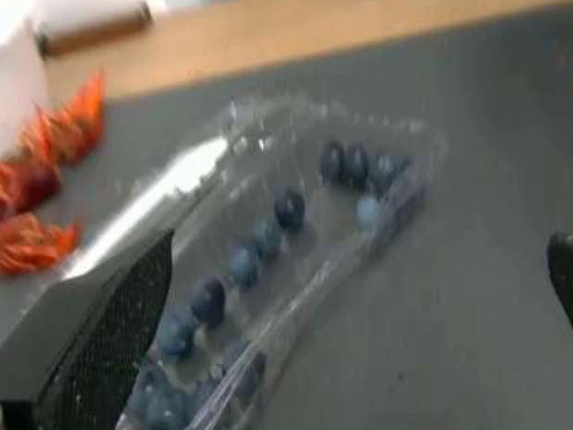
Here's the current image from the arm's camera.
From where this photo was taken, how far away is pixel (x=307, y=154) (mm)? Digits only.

339

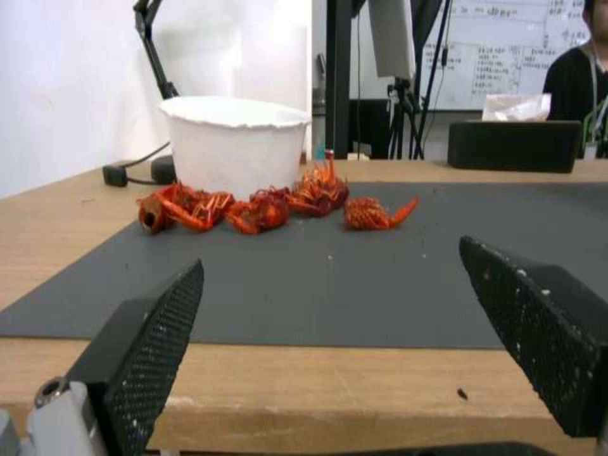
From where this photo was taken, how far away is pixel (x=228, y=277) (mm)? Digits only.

269

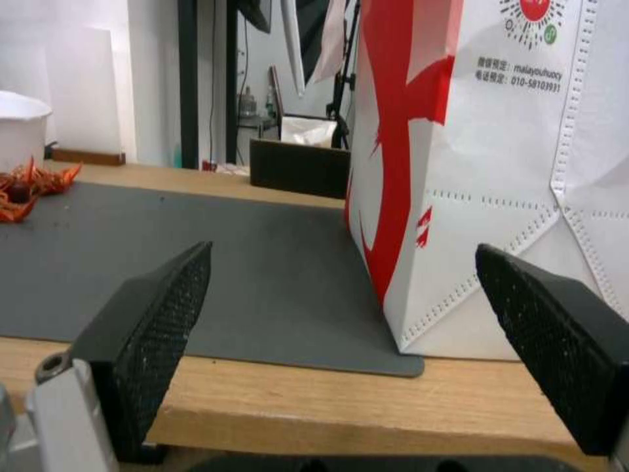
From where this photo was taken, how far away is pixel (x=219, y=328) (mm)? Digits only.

256

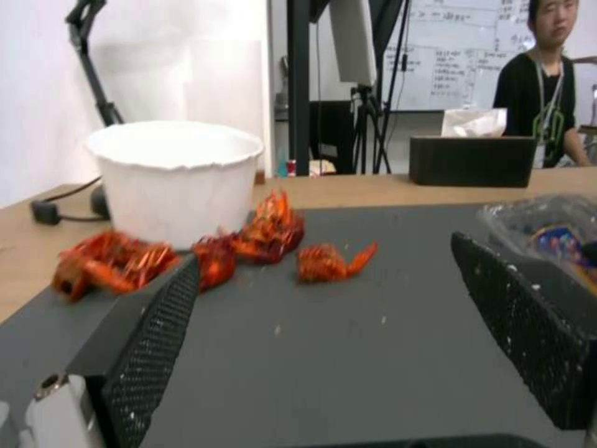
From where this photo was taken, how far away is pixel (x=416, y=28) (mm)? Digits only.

2317

